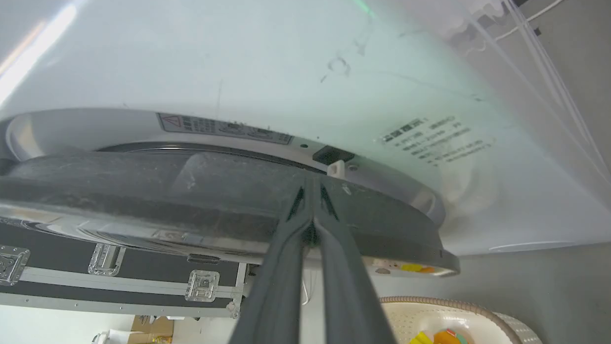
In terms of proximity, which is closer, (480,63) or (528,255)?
(480,63)

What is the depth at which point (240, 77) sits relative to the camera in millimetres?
80

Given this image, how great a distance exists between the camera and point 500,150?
11.0 cm

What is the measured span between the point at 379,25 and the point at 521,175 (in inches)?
5.18

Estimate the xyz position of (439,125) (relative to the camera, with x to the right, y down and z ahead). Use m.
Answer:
(0.054, -0.019, 0.096)

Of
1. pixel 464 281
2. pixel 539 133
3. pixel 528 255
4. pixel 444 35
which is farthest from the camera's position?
pixel 464 281

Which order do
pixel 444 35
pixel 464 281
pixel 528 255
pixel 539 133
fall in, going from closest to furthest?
pixel 444 35 < pixel 539 133 < pixel 528 255 < pixel 464 281

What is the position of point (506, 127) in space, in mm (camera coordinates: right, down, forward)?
(81, -18, 95)

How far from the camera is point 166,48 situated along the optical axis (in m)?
0.07

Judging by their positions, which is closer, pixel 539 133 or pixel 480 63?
pixel 480 63

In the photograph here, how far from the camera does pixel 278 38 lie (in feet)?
0.22

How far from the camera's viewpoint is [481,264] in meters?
0.47

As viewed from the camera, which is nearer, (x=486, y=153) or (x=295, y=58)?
(x=295, y=58)

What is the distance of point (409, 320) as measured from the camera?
50.2cm

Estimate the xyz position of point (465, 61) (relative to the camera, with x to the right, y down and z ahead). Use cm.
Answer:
(4.8, -3.4, 7.1)

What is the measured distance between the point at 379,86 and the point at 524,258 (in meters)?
0.53

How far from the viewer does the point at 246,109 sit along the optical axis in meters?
0.10

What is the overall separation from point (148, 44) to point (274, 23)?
39mm

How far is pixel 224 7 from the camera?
0.06 meters

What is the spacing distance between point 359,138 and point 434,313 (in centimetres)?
52.8

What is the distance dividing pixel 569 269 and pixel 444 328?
0.24m

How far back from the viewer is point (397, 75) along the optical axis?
7.5 cm

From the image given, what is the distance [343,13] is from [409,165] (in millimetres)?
93
